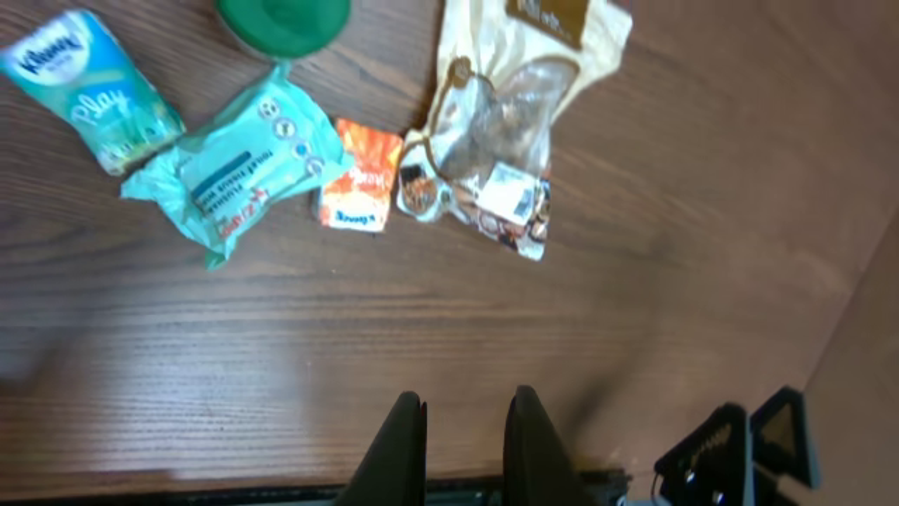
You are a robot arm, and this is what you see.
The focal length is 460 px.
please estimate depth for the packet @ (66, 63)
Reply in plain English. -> Along the camera's viewing axis, the packet @ (66, 63) is 9.2 inches out.
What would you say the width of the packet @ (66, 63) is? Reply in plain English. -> Edge to edge, the packet @ (66, 63) spans 1.8 inches.
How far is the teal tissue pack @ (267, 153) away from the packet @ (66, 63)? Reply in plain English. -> The segment joining the teal tissue pack @ (267, 153) and the packet @ (66, 63) has a length of 4.1 inches.
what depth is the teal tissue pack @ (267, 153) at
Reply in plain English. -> The scene depth at the teal tissue pack @ (267, 153) is 11.4 inches.
